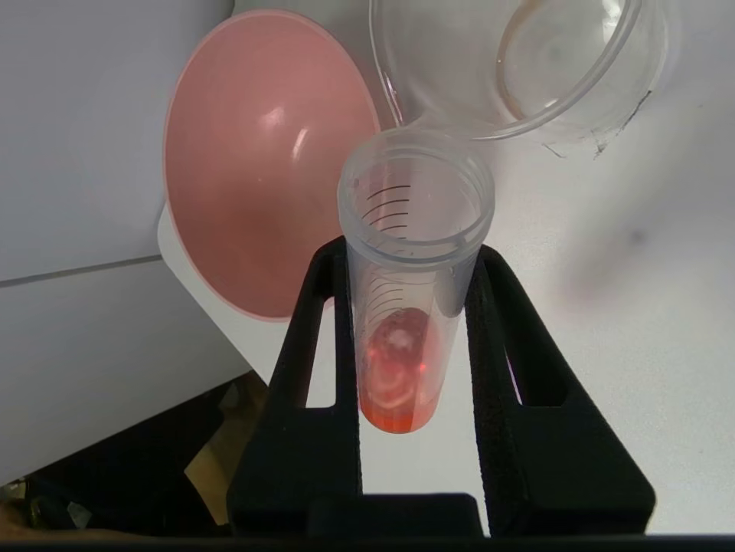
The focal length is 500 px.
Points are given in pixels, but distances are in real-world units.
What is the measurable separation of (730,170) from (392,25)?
0.18 meters

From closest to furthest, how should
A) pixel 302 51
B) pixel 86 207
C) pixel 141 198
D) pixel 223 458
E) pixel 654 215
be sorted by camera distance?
pixel 654 215, pixel 302 51, pixel 86 207, pixel 141 198, pixel 223 458

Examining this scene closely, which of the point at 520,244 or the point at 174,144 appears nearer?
the point at 520,244

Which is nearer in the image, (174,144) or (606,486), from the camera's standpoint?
(606,486)

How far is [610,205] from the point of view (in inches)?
8.99

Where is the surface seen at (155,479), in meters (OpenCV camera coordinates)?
(-0.433, 0.414, 1.002)

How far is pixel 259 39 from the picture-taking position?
0.788ft

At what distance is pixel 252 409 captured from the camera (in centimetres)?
157.3

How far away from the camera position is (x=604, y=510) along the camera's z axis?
0.208 feet

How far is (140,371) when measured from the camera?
1.951 ft

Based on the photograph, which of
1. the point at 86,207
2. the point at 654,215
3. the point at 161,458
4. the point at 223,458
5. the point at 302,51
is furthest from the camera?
the point at 223,458

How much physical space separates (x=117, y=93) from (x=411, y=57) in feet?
0.62

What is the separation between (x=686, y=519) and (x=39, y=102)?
0.41m

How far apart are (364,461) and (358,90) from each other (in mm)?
241

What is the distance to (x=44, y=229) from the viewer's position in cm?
33.9

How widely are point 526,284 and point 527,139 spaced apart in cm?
7.4

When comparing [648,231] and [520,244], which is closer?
[648,231]

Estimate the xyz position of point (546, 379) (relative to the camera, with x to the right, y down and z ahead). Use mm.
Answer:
(31, 18, 86)

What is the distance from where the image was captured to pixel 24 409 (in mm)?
466

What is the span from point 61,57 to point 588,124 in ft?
0.93

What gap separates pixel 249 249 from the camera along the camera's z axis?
0.987 feet

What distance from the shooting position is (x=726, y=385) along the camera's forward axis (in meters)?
0.22

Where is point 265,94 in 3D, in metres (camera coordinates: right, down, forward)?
(-0.059, -0.105, 0.284)
